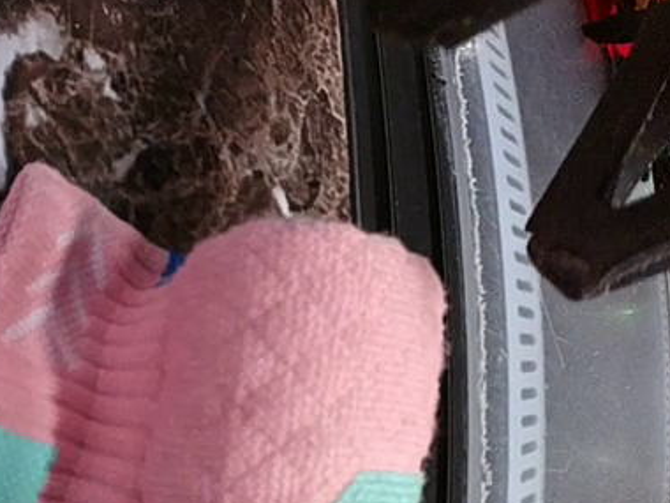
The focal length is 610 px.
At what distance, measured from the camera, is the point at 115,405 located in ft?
0.290

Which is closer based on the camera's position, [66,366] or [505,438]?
[66,366]

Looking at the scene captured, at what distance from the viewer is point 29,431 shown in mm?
81

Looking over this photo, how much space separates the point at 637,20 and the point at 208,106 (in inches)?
15.41

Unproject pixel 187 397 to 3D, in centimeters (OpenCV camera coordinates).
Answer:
(-1.9, 1.9, 7.5)

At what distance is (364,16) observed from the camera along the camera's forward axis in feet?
0.624

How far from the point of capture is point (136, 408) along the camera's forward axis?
0.087 meters

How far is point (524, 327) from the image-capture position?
237 millimetres

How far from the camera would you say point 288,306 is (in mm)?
78

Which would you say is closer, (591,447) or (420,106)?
(420,106)

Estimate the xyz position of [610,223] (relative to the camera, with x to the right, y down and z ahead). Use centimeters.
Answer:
(4.1, -0.5, 8.4)

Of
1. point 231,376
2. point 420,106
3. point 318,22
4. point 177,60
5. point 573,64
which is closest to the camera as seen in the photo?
point 231,376

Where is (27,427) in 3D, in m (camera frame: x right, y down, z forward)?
(-0.046, 0.027, 0.081)

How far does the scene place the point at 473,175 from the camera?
0.724 feet

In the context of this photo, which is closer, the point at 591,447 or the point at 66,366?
the point at 66,366

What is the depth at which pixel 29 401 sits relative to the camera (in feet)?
0.268

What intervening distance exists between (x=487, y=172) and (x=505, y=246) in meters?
0.029

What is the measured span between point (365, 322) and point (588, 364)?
0.258 m

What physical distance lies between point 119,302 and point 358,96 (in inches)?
4.29

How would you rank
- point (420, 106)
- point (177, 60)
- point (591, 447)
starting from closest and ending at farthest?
point (177, 60) → point (420, 106) → point (591, 447)

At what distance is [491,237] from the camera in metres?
0.224

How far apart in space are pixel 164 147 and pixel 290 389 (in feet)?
0.222

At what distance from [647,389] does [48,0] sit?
0.460 m
